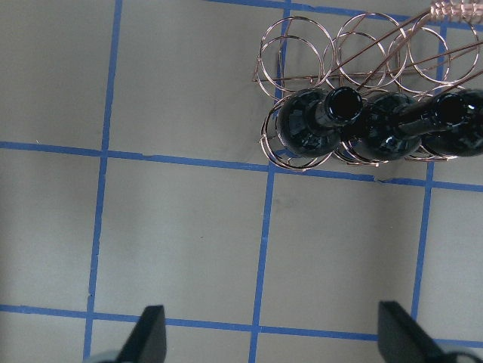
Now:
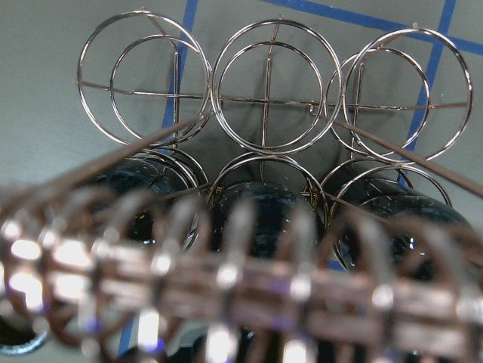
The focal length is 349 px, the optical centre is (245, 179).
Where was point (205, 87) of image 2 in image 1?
[300, 71]
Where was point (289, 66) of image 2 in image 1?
[352, 50]
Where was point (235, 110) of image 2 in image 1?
[321, 83]
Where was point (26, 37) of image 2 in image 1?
[179, 54]
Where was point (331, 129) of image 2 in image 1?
[386, 86]
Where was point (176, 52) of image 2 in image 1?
[280, 50]
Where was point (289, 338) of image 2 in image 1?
moved
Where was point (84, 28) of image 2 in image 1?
[217, 44]
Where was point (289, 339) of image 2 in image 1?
moved
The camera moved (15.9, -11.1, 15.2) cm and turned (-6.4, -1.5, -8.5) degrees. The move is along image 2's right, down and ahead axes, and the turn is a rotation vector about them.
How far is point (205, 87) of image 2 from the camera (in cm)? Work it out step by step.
Same point in image 1: (300, 71)
Lens distortion: small
With the camera's turn undone = (300, 71) rotated by (6.4, 1.5, 8.5) degrees = (331, 37)
Shift in x = 331 - 205 = 126 px
Pixels from centre = 331 - 245 = 86 px
Depth = (focal length * move right - pixels from centre * move ahead) / shift = (349 * 15.9 - 86 * 15.2) / 126 = (5549.1 - 1307.2) / 126 = 4241.9 / 126 = 33.7 cm
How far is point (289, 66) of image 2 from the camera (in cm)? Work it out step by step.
Same point in image 1: (352, 50)
Lens distortion: small
With the camera's turn undone = (352, 50) rotated by (6.4, 1.5, 8.5) degrees = (389, 22)
Shift in x = 389 - 289 = 100 px
Pixels from centre = 389 - 245 = 144 px
Depth = (focal length * move right - pixels from centre * move ahead) / shift = (349 * 15.9 - 144 * 15.2) / 100 = (5549.1 - 2188.8) / 100 = 3360.3 / 100 = 33.6 cm
